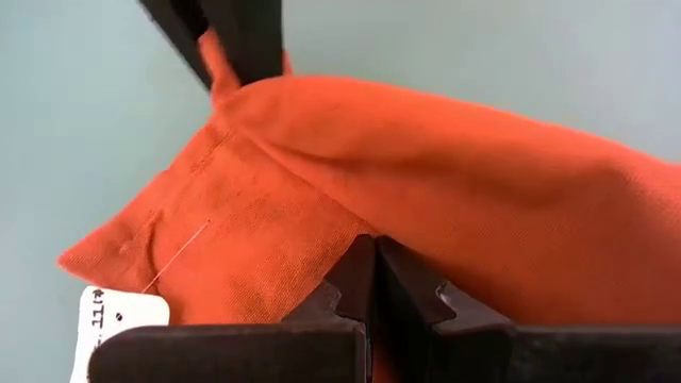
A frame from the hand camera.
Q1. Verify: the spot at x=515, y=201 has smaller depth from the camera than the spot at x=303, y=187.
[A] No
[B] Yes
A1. B

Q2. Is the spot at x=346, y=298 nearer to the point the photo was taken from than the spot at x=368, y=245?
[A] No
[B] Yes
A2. B

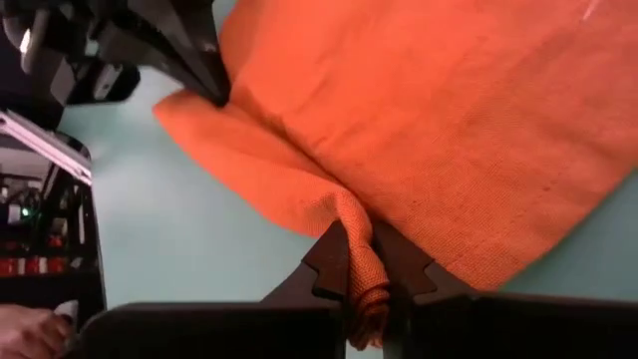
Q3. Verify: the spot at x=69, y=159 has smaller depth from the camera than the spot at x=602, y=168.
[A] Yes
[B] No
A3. B

